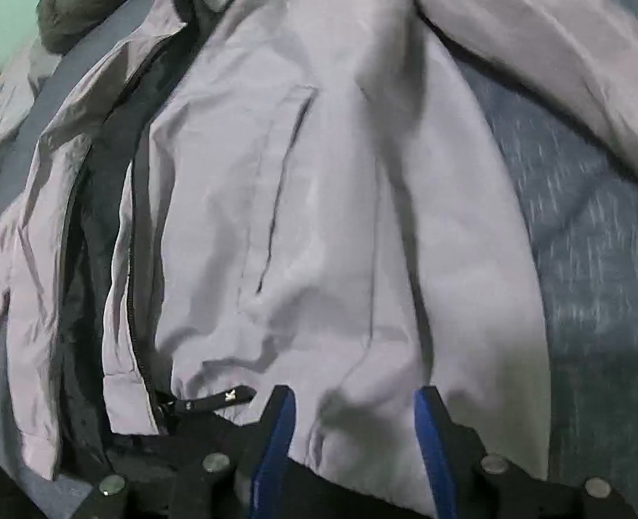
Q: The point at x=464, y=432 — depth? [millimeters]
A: Somewhere near 81 mm.
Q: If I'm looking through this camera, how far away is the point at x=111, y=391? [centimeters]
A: The point at x=111, y=391 sits about 19.2 cm away.
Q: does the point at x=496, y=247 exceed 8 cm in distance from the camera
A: yes
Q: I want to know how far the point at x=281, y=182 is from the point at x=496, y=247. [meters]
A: They're about 0.116 m apart.
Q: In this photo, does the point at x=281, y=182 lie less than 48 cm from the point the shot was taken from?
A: yes
